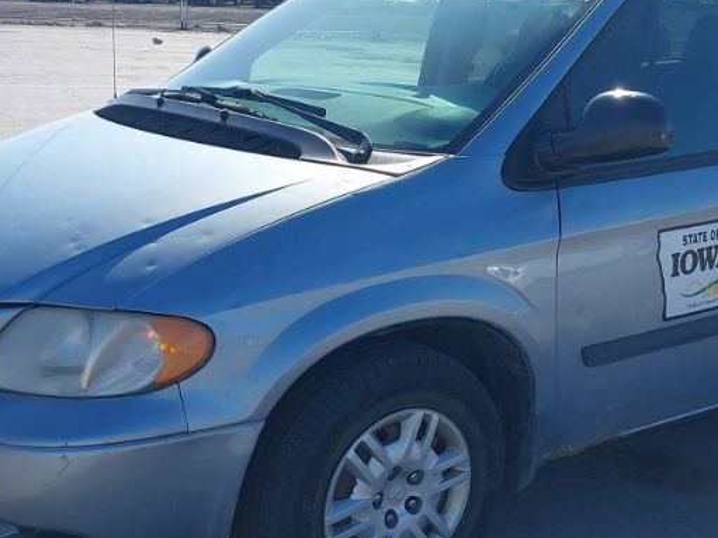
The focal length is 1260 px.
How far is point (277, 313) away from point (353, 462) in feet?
1.59

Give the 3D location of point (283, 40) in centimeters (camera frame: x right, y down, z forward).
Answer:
(-27, -82, 455)

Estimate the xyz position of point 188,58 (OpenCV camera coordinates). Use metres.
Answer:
(-2.93, -3.66, 22.27)

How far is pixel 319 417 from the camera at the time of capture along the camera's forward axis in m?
3.18

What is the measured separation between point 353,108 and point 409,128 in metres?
0.28

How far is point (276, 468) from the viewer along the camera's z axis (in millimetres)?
3169

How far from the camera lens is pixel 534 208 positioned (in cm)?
355

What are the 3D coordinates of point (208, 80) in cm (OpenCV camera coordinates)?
(-52, -66, 445)

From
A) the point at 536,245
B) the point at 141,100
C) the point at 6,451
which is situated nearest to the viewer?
the point at 6,451

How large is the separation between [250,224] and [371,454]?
0.70 metres

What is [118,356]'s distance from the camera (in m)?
3.01

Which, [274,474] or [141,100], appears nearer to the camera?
[274,474]

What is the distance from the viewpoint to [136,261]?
10.2ft

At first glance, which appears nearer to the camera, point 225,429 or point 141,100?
point 225,429

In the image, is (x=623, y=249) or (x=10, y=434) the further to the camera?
(x=623, y=249)

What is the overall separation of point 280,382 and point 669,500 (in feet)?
6.13

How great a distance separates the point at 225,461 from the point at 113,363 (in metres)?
0.36

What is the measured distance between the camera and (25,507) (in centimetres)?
301

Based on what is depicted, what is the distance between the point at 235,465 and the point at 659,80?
6.09ft

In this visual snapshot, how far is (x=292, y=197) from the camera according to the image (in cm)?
329

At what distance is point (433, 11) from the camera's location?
14.1 ft

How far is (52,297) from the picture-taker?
3.06m

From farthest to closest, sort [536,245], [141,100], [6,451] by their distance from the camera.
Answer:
[141,100]
[536,245]
[6,451]
